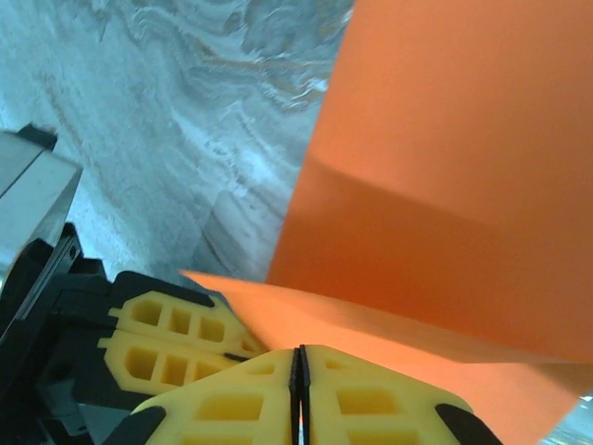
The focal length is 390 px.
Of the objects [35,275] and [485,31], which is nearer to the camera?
[485,31]

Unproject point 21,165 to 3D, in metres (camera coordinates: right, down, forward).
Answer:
(-0.065, -0.013, 0.090)

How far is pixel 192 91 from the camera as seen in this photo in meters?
0.159

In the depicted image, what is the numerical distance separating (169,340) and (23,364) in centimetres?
4.3

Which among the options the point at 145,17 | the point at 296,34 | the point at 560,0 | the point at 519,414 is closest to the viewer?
the point at 560,0

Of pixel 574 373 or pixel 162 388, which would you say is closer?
pixel 574 373

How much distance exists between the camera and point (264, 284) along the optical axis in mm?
152

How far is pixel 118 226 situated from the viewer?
0.225 m

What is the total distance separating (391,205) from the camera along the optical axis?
0.363ft

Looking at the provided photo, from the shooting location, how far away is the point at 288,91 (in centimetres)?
12.7

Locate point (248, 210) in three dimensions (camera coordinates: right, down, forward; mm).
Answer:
(-19, -5, 151)

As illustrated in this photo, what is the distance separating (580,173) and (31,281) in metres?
0.164

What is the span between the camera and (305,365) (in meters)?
0.079

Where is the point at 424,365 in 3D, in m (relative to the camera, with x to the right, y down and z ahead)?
(0.038, 0.042, 0.114)

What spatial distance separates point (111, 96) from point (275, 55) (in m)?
0.119

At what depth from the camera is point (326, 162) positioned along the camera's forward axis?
122 mm

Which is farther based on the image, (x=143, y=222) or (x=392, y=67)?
(x=143, y=222)

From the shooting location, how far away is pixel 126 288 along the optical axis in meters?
0.144

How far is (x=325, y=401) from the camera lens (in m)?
0.065

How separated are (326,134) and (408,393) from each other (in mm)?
79

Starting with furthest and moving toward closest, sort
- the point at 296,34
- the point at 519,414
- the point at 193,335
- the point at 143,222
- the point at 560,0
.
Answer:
the point at 143,222, the point at 193,335, the point at 296,34, the point at 519,414, the point at 560,0

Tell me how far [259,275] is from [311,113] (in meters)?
0.067
